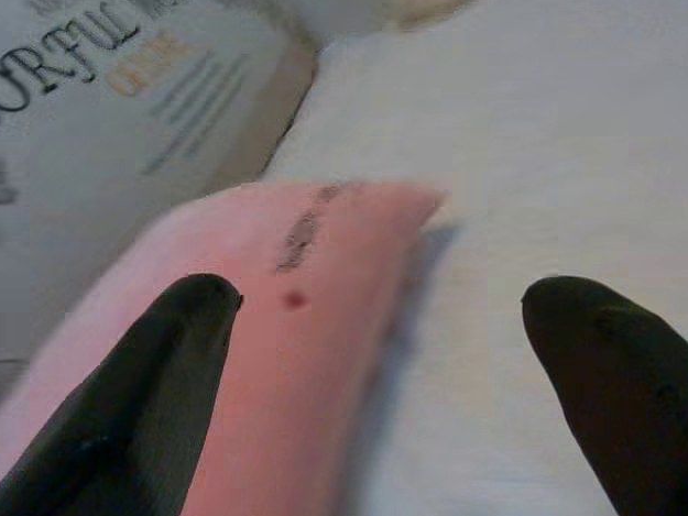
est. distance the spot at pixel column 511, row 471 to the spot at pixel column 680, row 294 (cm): 14.4
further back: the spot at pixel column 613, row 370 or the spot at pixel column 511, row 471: spot at pixel column 511, row 471
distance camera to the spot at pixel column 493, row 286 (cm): 32.8
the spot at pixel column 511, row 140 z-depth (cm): 45.9
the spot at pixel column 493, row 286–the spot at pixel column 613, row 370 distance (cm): 26.5
